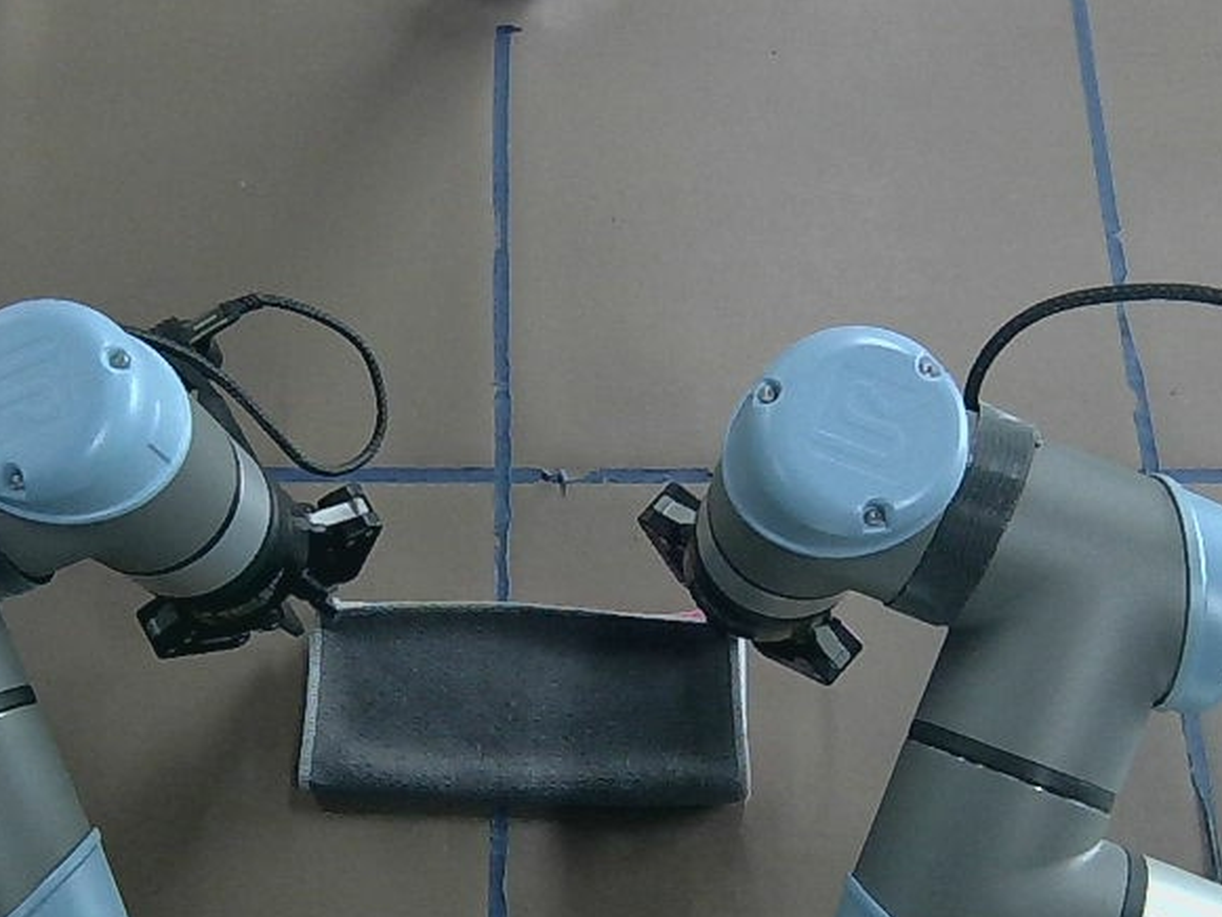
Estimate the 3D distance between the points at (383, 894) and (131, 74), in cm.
59.5
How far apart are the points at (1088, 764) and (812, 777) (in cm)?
33.3
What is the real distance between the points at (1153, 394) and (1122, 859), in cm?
50.8
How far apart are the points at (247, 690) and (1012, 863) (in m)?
0.483
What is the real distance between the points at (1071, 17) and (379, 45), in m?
0.482
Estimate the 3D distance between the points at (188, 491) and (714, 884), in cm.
39.4
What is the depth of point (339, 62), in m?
1.009
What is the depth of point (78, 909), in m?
0.546
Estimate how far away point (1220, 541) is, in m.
0.498
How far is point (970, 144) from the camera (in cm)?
98.6
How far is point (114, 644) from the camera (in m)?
0.857
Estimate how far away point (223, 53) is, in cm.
101.6
